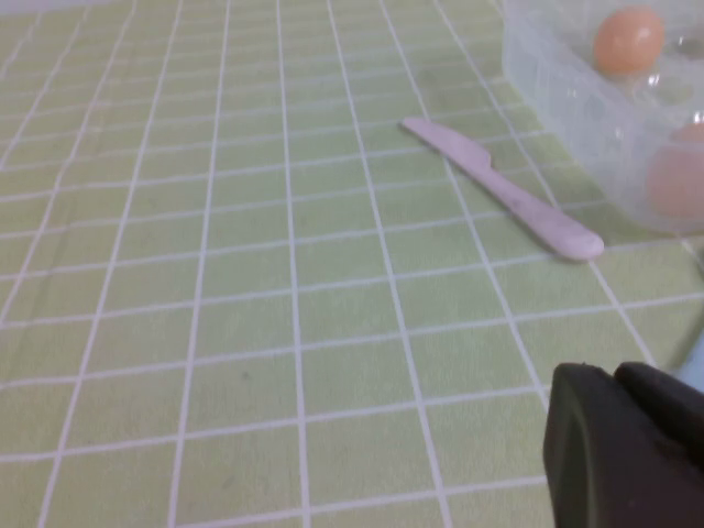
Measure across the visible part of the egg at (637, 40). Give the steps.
Real span ≈ 4.6 cm
Endpoints: (594, 40), (663, 40)
Span in pixels = 663 - 594 = 69 px
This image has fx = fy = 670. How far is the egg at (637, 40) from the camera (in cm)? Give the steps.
Depth = focal length · real span / span in pixels = 670 · 4.6 / 69 = 44.7 cm
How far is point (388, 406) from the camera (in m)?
0.27
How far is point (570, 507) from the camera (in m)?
0.10
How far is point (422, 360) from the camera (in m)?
0.29
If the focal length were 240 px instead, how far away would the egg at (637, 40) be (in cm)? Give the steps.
Depth = focal length · real span / span in pixels = 240 · 4.6 / 69 = 16.0 cm
